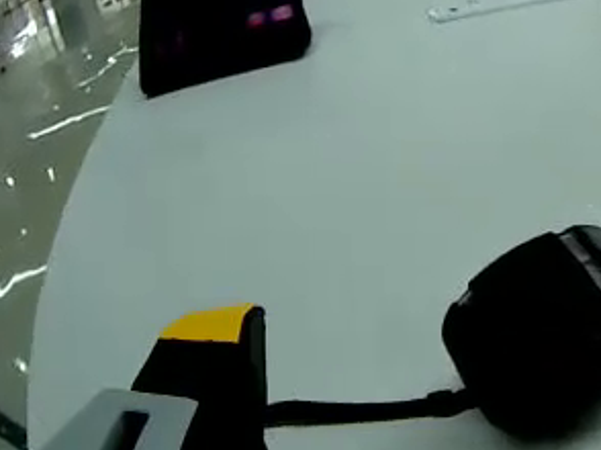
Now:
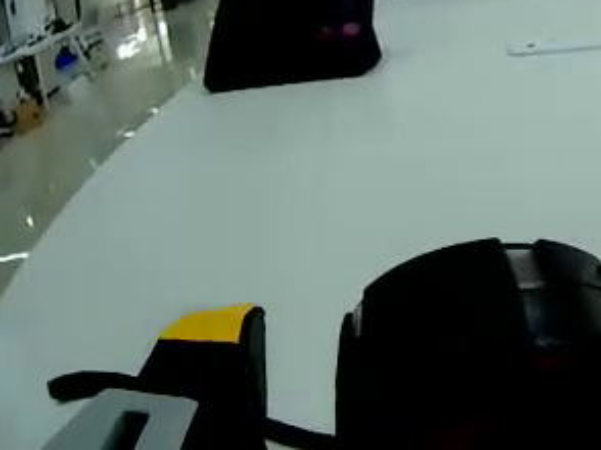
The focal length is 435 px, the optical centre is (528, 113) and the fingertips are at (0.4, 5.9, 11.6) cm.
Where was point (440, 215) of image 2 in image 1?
[407, 192]
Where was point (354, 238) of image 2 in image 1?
[332, 224]
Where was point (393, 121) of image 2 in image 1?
[337, 104]
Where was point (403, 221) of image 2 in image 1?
[373, 202]
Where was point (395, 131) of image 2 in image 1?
[341, 114]
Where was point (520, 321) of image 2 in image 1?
[590, 283]
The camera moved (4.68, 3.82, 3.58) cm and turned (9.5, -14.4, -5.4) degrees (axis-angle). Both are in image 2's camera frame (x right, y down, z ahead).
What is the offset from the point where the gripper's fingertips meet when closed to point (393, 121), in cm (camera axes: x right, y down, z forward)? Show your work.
In image 1: (337, 104)
Lens distortion: too large to triangulate
Estimated depth ≈ 35.0 cm
Right of the camera ≈ -11.3 cm
Down from the camera ≈ 0.7 cm
From the fingertips = (right, down, depth) - fingertips = (-11.3, 0.7, 35.0) - (0.4, 5.9, 11.6) = (-11.7, -5.2, 23.4) cm
Would the fingertips close on that exact spot? no
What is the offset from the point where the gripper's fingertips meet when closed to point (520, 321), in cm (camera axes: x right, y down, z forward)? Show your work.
In image 1: (590, 283)
Lens distortion: noticeable, but triangulation still works here
Corrected for the turn = (590, 283) rotated by (-9.5, 14.4, 5.4) degrees = (696, 401)
Disparity in x = 696 - 520 = 176 px
Pixels from centre = 696 - 528 = 168 px
Depth = (focal length × move right - pixels from centre × move ahead) / disparity = (435 × 4.68 - 168 × 3.58) / 176 = (2035.8 - 601.44) / 176 = 1434.36 / 176 = 8.1 cm
Right of the camera ≈ -0.2 cm
Down from the camera ≈ 4.3 cm
From the fingertips = (right, down, depth) - fingertips = (-0.2, 4.3, 8.1) - (0.4, 5.9, 11.6) = (-0.6, -1.6, -3.5) cm
Would the fingertips close on that exact spot? maybe
